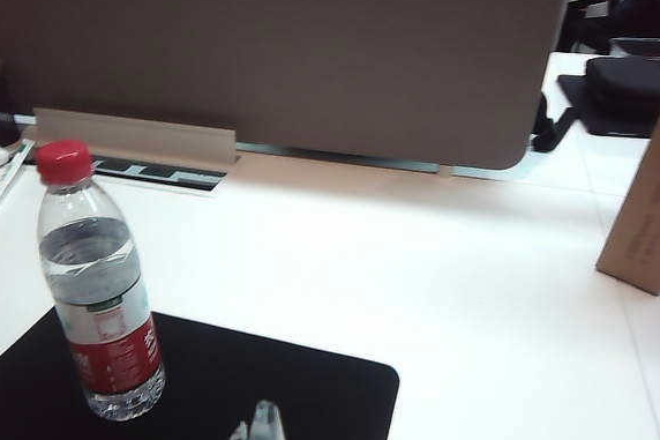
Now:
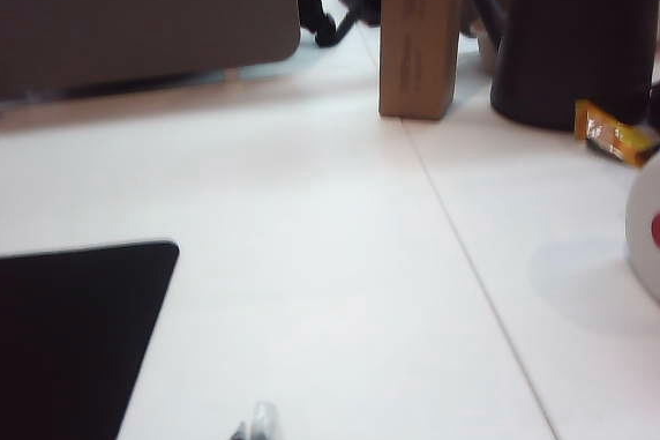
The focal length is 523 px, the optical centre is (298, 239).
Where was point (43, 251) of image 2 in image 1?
[286, 338]
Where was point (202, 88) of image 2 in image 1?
[416, 175]
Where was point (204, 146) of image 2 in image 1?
[419, 254]
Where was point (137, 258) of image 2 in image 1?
[365, 376]
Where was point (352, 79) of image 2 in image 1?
[570, 208]
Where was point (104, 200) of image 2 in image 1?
[333, 295]
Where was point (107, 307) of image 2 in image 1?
[343, 425]
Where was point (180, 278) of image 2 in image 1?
[401, 414]
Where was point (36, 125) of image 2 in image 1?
[270, 180]
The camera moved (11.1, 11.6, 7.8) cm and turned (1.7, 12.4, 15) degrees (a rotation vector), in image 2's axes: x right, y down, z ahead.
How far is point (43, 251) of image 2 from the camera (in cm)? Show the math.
Match in image 1: (286, 338)
Lens distortion: small
With the camera's turn undone = (286, 338) rotated by (-1.7, -12.4, -15) degrees = (201, 371)
Parallax in x = 201 − 43 = 158 px
Pixels from centre = 201 − 298 = -97 px
Depth = (focal length × move right − pixels from centre × move ahead) ÷ parallax = (523 × 11.1 − (-97) × 7.8) ÷ 158 = (5805.3 − (-756.6)) ÷ 158 = 6561.9 ÷ 158 = 41.5 cm
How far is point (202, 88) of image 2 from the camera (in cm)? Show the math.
Match in image 1: (416, 175)
Lens distortion: small
With the camera's turn undone = (416, 175) rotated by (-1.7, -12.4, -15) degrees = (284, 179)
Parallax in y = 179 − 88 = 91 px
Pixels from centre = 179 − 239 = -60 px
Depth = (focal length × move down − pixels from centre × move ahead) ÷ parallax = (523 × 11.6 − (-60) × 7.8) ÷ 91 = (6066.8 − (-468)) ÷ 91 = 6534.8 ÷ 91 = 71.8 cm
